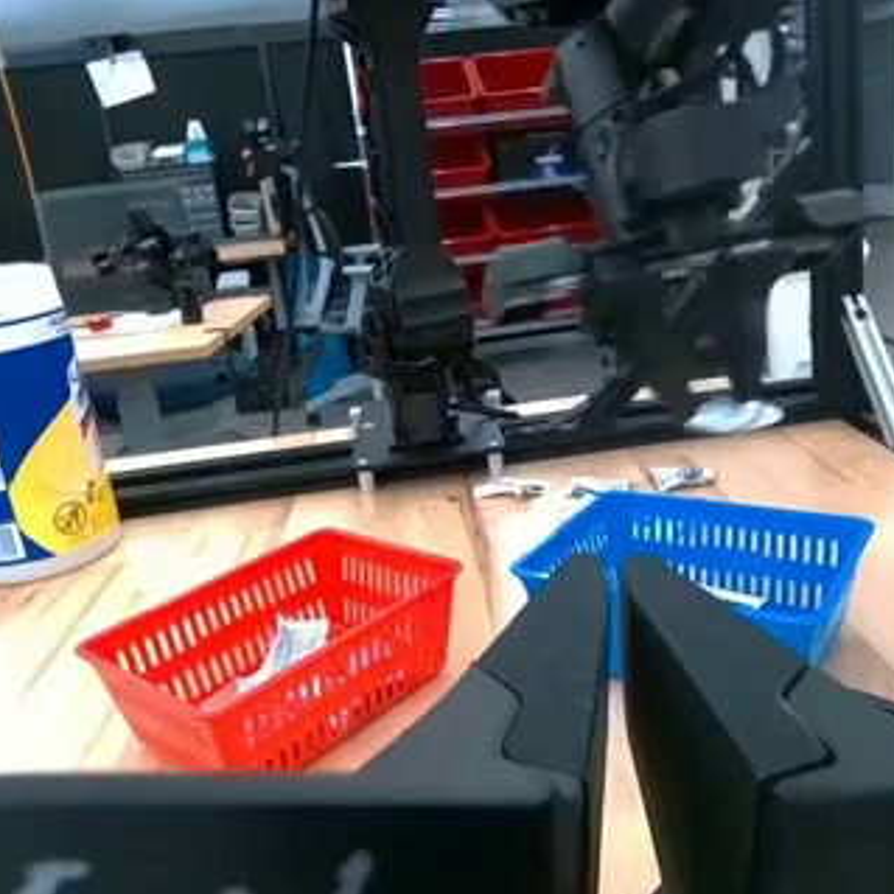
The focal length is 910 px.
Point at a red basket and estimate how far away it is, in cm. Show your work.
Location: (169, 657)
Edge pixels: (135, 731), (456, 576)
Apparent size = sqrt((456 - 135)^2 + (731 - 576)^2) = 356 px
True size ≈ 15.7 cm
Distance from the camera = focal length * true size / apparent size = 910 * 15.7 / 356 = 40.1 cm
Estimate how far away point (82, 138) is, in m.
3.843
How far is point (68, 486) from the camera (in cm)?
62.6
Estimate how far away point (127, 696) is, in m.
0.396
